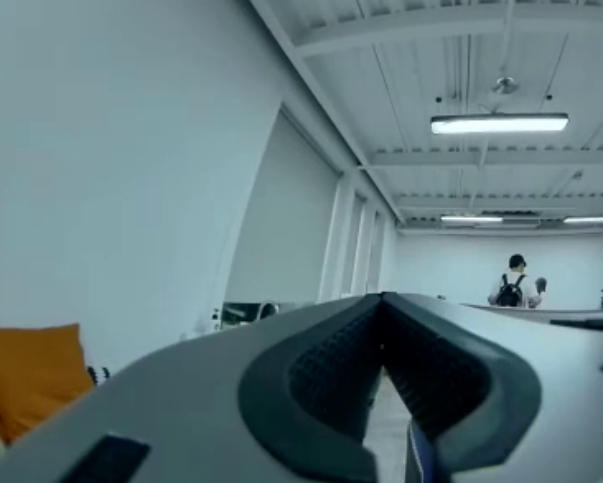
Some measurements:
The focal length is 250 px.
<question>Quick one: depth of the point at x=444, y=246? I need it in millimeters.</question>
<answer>4183 mm.</answer>
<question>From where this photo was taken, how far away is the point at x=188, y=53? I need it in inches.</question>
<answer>43 in.</answer>
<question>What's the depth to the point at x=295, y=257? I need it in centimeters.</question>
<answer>254 cm.</answer>
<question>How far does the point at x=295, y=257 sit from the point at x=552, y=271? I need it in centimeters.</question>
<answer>464 cm.</answer>
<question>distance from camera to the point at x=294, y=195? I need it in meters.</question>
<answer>2.39 m.</answer>
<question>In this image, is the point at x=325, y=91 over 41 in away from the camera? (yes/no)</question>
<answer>Yes.</answer>
